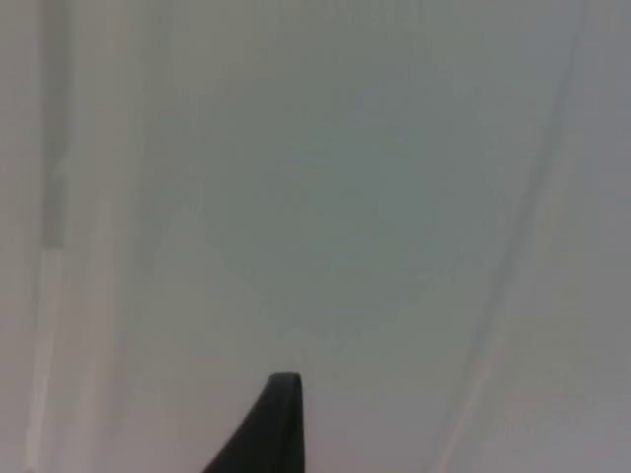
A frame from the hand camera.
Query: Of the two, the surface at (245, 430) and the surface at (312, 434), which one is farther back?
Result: The surface at (312, 434).
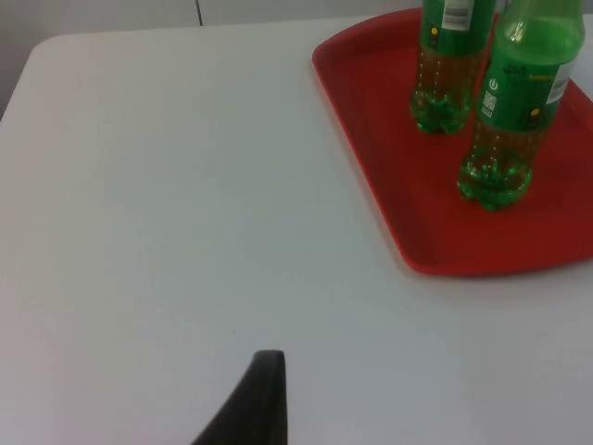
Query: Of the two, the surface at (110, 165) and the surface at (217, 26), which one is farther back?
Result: The surface at (217, 26).
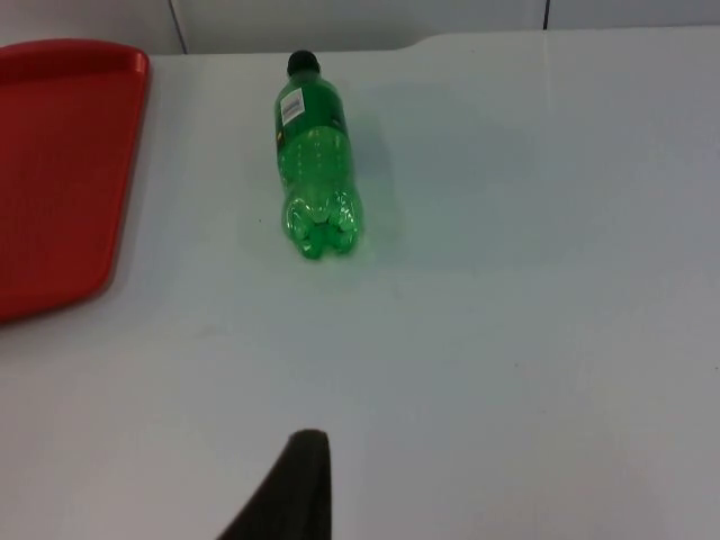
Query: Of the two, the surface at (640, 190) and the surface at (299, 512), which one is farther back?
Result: The surface at (640, 190).
